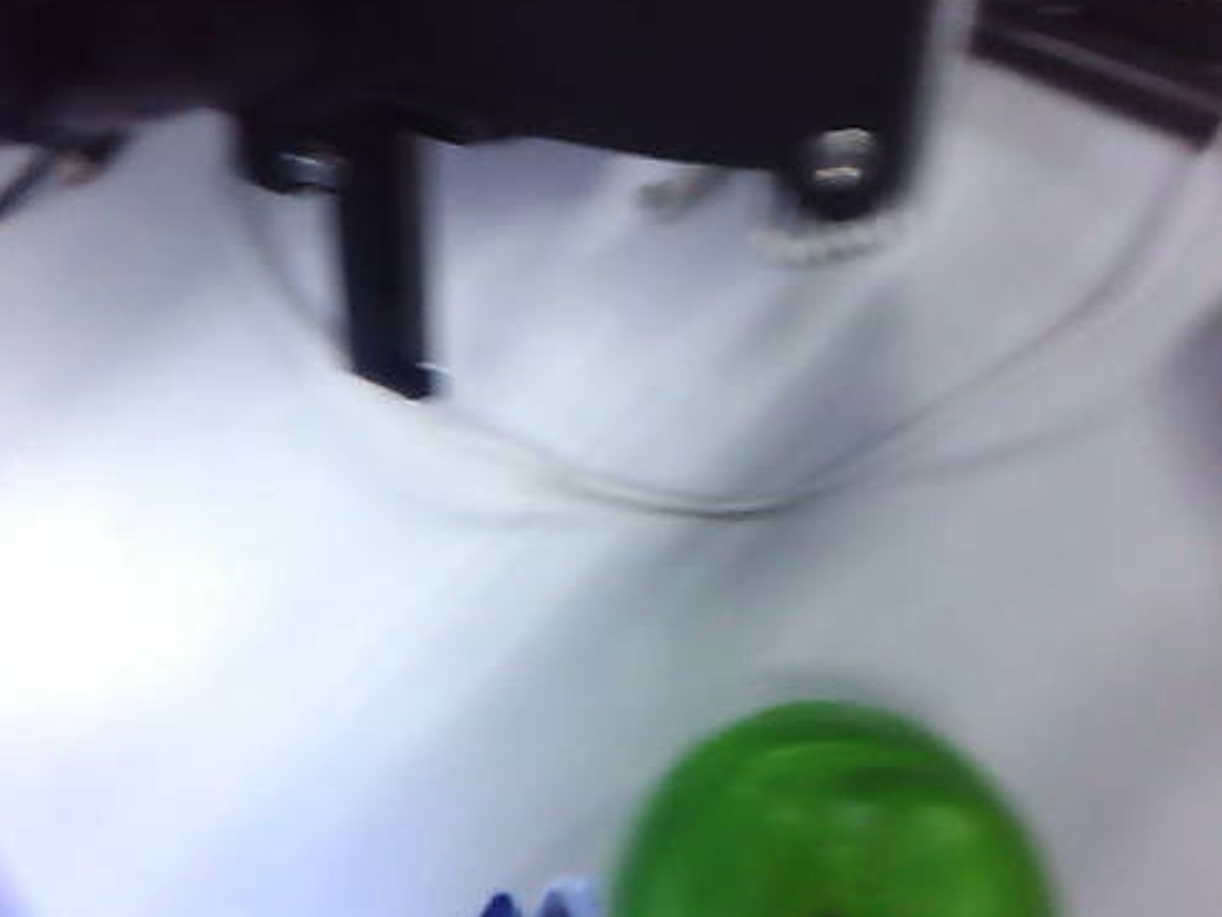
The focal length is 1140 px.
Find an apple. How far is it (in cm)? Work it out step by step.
Location: (830, 898)
Edges: (614, 885), (1045, 885)
Size in pixels = 1045 - 614 = 431 px
Physical size ≈ 7.1 cm
Distance = focal length * physical size / size in pixels = 1140 * 7.1 / 431 = 18.8 cm
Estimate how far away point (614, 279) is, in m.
0.307
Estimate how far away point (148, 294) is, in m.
0.326
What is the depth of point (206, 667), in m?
0.282
